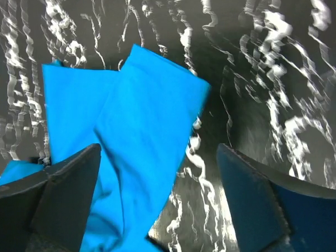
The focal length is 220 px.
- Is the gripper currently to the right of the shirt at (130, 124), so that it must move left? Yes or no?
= Yes
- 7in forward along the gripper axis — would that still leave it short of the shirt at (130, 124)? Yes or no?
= No
